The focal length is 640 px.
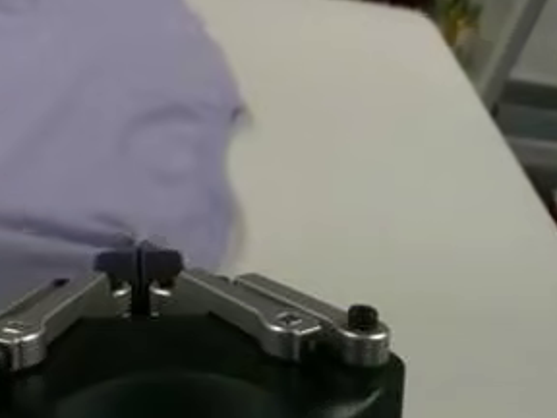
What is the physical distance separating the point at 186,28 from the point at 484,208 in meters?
0.302

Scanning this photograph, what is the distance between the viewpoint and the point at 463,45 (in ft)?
5.337

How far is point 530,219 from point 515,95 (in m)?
2.173

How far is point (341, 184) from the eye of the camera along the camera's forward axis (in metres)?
0.451

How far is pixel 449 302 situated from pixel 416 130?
190 mm

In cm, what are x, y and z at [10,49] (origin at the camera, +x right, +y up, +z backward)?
(-21.7, 13.0, -48.6)

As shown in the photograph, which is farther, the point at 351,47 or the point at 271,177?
the point at 351,47

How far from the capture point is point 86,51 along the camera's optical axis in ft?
1.677

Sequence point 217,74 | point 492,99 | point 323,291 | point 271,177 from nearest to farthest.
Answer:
point 323,291, point 271,177, point 217,74, point 492,99

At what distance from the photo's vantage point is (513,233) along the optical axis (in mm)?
454

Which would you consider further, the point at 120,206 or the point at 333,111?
the point at 333,111

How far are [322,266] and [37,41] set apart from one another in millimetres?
308

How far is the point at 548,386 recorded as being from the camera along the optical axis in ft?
1.162

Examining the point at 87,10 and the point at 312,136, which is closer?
the point at 312,136

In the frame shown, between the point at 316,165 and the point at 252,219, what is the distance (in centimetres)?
8.5

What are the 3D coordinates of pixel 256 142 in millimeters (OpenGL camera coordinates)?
(-18, 49, -469)

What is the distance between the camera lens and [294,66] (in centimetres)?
57.9

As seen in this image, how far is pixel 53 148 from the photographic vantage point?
1.315ft

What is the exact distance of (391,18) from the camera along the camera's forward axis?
28.30 inches

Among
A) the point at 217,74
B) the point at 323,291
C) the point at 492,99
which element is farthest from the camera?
the point at 492,99

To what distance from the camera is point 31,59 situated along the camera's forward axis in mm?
480

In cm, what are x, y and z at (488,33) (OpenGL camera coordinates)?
(50.6, 43.4, -167.5)

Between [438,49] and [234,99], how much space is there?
0.271 m
